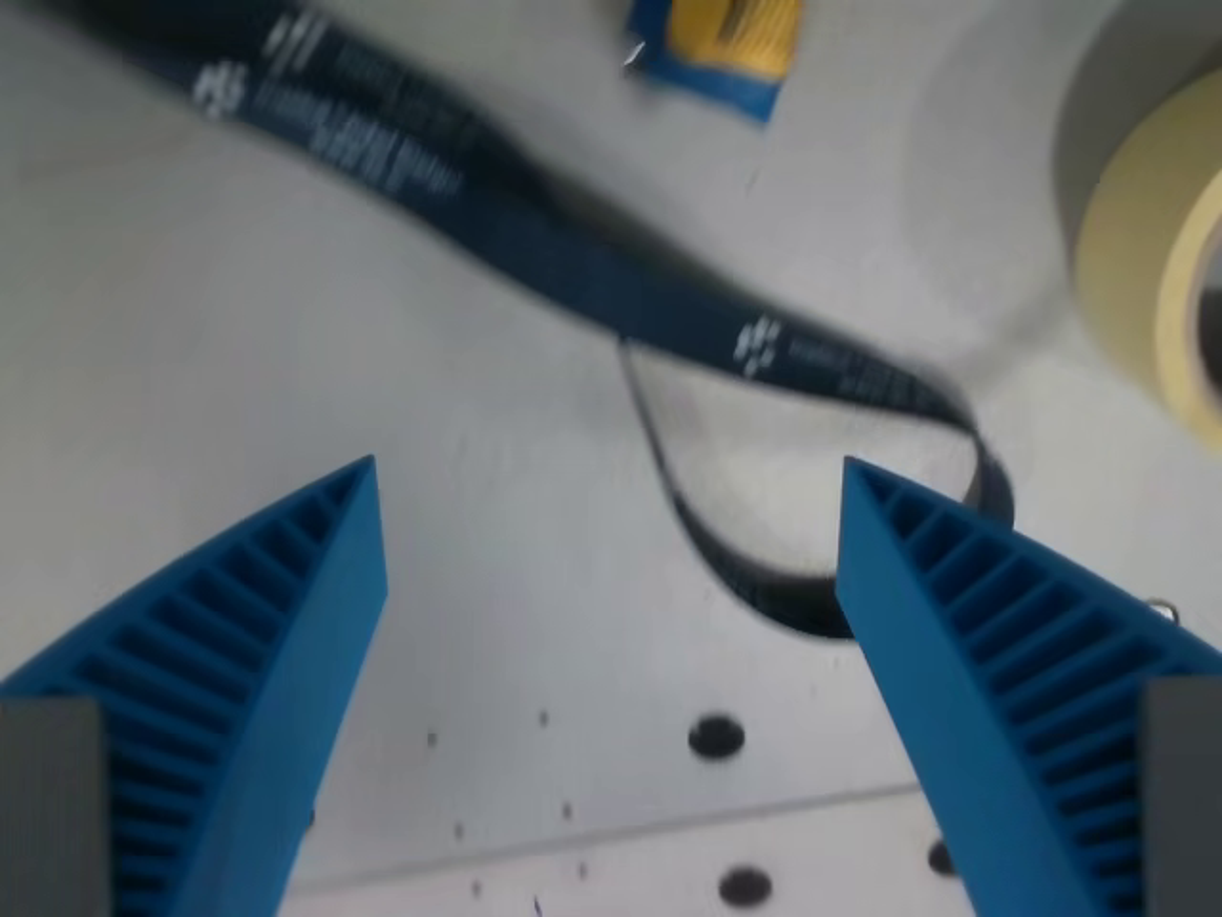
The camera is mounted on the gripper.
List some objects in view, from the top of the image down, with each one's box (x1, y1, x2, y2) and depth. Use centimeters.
blue and yellow packet: [628, 0, 802, 122]; 26.0 cm
black lanyard: [90, 0, 1014, 638]; 28.0 cm
beige masking tape roll: [1077, 73, 1222, 447]; 27.0 cm

